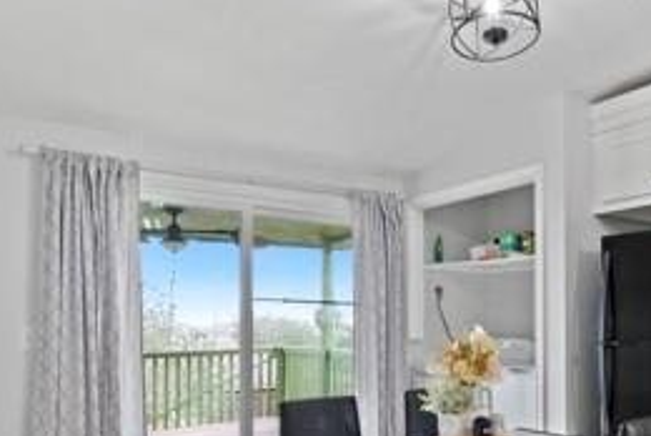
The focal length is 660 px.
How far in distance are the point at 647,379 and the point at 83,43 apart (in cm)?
290

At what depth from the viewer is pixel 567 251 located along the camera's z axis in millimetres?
3285

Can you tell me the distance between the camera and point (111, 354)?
373cm

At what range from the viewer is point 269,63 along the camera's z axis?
323 cm

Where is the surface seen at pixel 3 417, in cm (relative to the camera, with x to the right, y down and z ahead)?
(-163, 105, 362)

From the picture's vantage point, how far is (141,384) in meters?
3.88

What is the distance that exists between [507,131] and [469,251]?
117 cm

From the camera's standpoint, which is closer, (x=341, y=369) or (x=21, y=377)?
(x=21, y=377)

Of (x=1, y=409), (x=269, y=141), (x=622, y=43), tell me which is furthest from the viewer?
(x=269, y=141)

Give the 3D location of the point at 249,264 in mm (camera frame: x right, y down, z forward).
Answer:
(-473, 328, 4479)

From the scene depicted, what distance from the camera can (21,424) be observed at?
12.0 feet

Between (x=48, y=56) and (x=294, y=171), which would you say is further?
(x=294, y=171)

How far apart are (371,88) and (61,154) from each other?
1.69 meters

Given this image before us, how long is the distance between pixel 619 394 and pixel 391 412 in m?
1.88

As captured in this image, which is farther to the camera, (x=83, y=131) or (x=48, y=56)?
(x=83, y=131)

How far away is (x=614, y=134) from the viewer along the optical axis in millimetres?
3362

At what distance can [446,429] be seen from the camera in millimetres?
2227

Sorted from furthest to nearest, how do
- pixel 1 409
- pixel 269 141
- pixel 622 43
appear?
pixel 269 141 → pixel 1 409 → pixel 622 43

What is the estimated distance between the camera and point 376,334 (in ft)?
15.0

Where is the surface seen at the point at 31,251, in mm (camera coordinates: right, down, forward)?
(-1516, 212, 3803)

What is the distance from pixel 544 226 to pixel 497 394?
44.7 inches

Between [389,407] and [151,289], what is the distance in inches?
69.2

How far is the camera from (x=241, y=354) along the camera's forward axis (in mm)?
4343
